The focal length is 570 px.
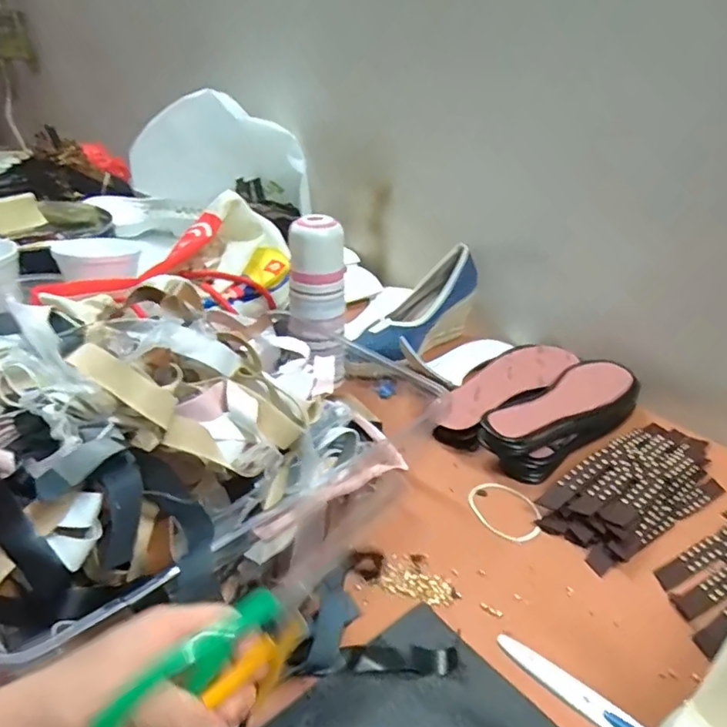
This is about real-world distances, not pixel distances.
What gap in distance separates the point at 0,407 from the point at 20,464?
4.7 cm

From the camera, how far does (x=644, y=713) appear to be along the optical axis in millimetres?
376

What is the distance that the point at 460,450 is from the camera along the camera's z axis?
1.973 feet

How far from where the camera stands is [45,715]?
0.838 ft

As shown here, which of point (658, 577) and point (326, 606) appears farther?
point (658, 577)

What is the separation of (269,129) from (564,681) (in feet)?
3.04

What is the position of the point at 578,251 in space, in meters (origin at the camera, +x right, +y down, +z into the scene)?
(0.285, -0.149, 0.750)

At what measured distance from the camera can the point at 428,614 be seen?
1.372ft

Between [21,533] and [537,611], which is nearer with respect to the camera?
[21,533]

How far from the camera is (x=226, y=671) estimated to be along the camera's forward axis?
0.30 m

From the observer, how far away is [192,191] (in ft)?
3.86

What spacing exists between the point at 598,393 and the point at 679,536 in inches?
6.59

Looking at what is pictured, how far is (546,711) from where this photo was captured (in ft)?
1.20

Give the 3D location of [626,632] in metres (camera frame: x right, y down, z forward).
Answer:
(0.198, 0.203, 0.426)

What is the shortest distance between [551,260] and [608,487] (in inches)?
13.90

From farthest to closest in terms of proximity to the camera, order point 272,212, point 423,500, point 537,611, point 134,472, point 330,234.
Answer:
point 272,212 > point 330,234 > point 423,500 > point 537,611 > point 134,472

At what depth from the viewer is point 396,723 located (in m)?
0.35

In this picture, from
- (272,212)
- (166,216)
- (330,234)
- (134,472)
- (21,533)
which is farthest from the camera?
(166,216)

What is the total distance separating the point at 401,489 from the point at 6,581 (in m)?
0.33

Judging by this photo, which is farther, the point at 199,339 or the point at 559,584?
the point at 559,584

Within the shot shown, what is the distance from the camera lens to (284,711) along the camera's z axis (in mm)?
357

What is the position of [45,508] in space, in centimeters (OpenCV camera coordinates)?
(-17.8, 8.1, 31.5)

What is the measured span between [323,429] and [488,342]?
0.35 m
